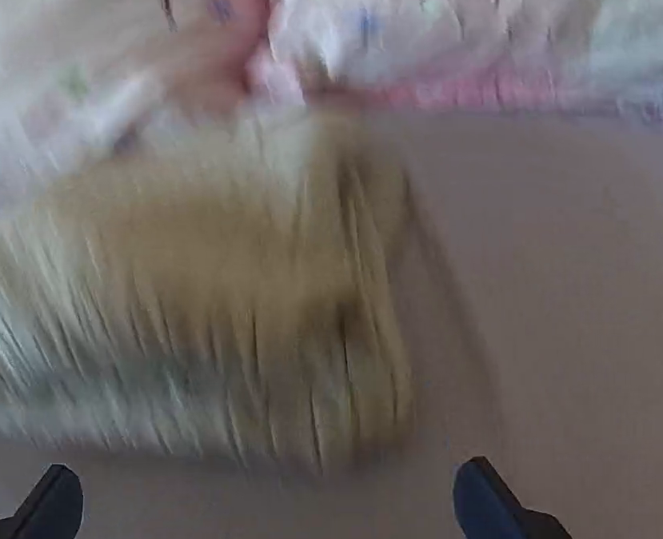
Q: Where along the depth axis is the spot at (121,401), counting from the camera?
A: Approx. 16 centimetres.
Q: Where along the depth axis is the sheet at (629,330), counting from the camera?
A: Approx. 17 centimetres.
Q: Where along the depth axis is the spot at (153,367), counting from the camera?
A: Approx. 15 centimetres.
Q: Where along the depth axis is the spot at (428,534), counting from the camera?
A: Approx. 13 centimetres.
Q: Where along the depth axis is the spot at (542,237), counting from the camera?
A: Approx. 22 centimetres.
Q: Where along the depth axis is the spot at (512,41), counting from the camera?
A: Approx. 30 centimetres.
